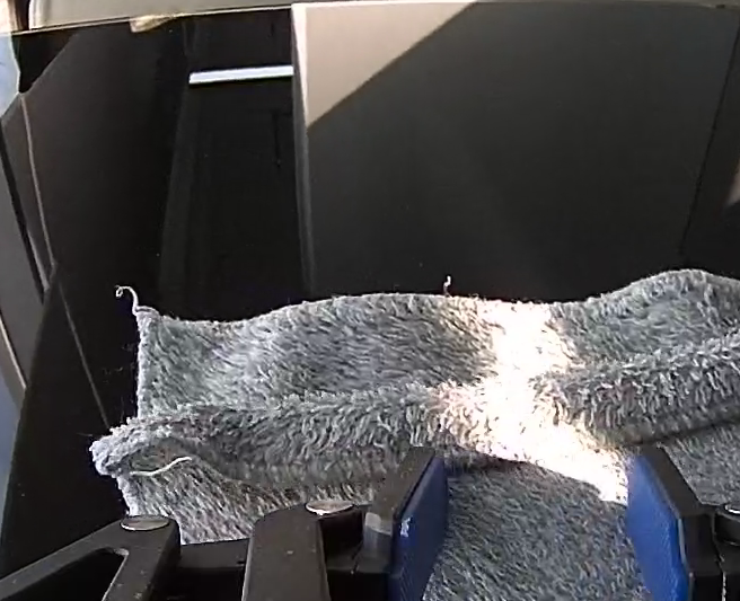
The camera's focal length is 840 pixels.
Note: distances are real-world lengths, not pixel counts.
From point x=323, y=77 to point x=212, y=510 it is 0.220 meters.
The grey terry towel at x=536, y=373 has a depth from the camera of 0.188 meters.
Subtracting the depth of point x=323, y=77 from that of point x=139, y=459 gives -0.170 meters.
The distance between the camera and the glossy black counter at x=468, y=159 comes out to 0.289 meters.
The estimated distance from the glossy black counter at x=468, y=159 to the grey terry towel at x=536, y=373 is 0.121 meters.
